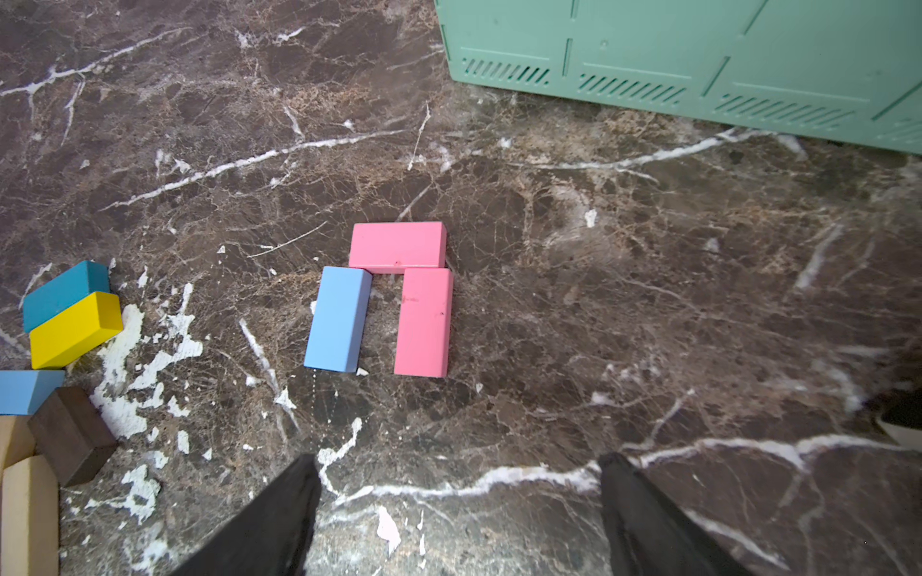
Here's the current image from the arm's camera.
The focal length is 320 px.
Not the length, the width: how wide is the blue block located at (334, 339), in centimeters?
3 cm.
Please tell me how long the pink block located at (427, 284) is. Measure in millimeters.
59 mm.
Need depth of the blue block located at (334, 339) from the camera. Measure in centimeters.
20 cm.
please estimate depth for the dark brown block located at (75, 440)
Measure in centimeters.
21 cm.
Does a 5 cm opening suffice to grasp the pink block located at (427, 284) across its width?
Yep.
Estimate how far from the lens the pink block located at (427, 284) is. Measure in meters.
0.20 m.
